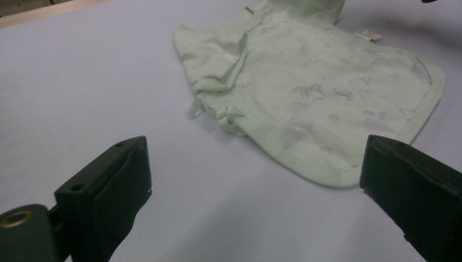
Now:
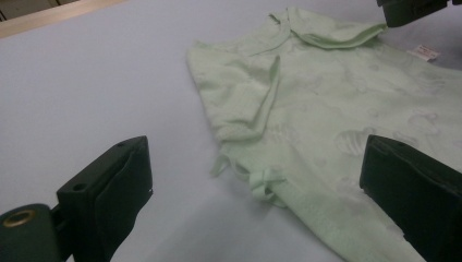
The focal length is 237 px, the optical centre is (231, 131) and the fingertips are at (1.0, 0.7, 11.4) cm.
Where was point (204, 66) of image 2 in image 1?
[187, 43]
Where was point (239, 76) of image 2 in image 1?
[215, 50]
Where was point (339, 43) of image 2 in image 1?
[300, 27]
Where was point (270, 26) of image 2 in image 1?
[245, 16]
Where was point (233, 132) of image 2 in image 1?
[207, 84]
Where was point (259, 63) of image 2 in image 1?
[231, 39]
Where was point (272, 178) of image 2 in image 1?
[234, 112]
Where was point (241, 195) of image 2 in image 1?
[211, 130]
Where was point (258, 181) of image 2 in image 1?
[222, 113]
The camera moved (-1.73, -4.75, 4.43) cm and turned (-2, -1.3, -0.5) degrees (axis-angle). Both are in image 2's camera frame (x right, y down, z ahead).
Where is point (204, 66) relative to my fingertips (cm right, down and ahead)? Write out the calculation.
Same point in image 1: (187, 43)
Lens distortion: small
Without the rotation = (187, 43) rotated by (2, 1.3, 0.5) degrees = (193, 33)
Parallax in y = 33 − 66 = -33 px
Pixels from centre = 33 − 131 = -98 px
Depth = (focal length × move down − pixels from centre × move ahead) / parallax = (237 × (-4.75) − (-98) × 4.43) / (-33) = (-1125.75 − (-434.14)) / (-33) = -691.61 / (-33) = 21.0 cm
Right of the camera = (x − centre x) × depth / focal length = (204 − 231) × 21.0 / 237 = -2.4 cm
Down from the camera = (y − centre y) × depth / focal length = (66 − 131) × 21.0 / 237 = -5.8 cm
From the fingertips = (right, down, depth) − fingertips = (-2.4, -5.8, 21.0) − (1.0, 0.7, 11.4) = (-3.4, -6.5, 9.6) cm
If I closed now, would that point be between the fingertips? no
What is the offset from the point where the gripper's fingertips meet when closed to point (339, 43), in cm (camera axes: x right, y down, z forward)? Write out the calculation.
Same point in image 1: (300, 27)
Lens distortion: small
Without the rotation = (300, 27) rotated by (2, 1.3, 0.5) degrees = (308, 17)
Parallax in x = 308 − 339 = -31 px
Pixels from centre = 308 − 231 = 77 px
Depth = (focal length × move right − pixels from centre × move ahead) / parallax = (237 × (-1.73) − 77 × 4.43) / (-31) = (-410.01 − 341.11) / (-31) = -751.12 / (-31) = 24.2 cm
Right of the camera = (x − centre x) × depth / focal length = (339 − 231) × 24.2 / 237 = 11.0 cm
Down from the camera = (y − centre y) × depth / focal length = (43 − 131) × 24.2 / 237 = -9.0 cm
From the fingertips = (right, down, depth) − fingertips = (11.0, -9.0, 24.2) − (1.0, 0.7, 11.4) = (10.0, -9.7, 12.8) cm
If I closed now, would that point be between the fingertips? no
